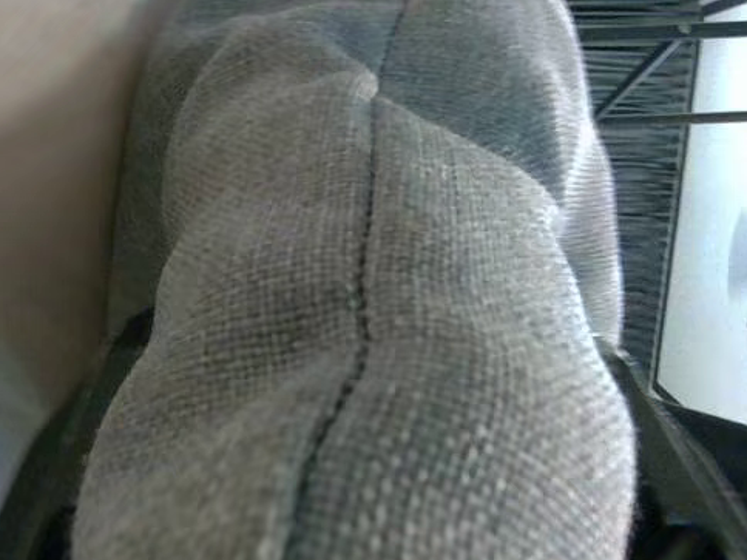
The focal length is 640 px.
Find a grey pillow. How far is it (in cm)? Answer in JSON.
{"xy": [374, 272], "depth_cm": 6.0}
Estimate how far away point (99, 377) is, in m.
0.076
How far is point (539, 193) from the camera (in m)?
0.078
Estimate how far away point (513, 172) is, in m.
0.077
